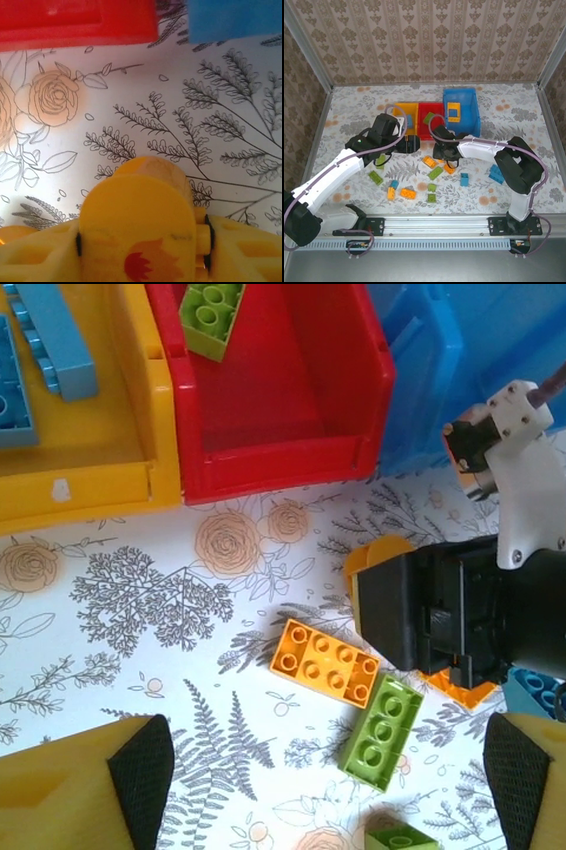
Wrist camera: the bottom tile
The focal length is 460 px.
the green brick at (382, 726) end-to-end length (centimeters):
6.4
true distance the red bin at (283, 425) to the yellow-orange bin at (58, 484) (centimeters):
14.6
depth at the red bin at (283, 425) (centimeters):
30.5
distance from the orange brick at (327, 661) to the green brick at (382, 726) (centimeters):
5.9
